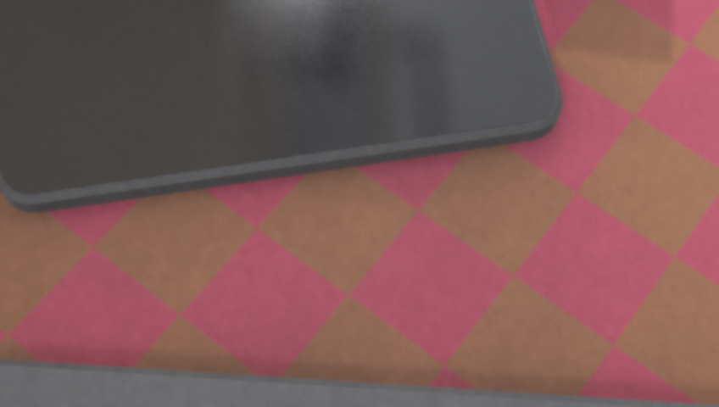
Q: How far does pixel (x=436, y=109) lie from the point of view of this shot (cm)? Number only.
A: 26.4
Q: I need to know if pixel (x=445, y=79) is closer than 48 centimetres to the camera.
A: yes
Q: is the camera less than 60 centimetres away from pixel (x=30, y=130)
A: yes
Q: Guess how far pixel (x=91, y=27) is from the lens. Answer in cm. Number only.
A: 27.4
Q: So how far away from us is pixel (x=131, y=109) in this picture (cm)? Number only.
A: 26.3
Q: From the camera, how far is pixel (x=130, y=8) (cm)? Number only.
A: 27.7
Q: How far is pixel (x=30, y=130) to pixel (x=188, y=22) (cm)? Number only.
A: 4.9
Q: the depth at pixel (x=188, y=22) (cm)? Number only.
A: 27.5
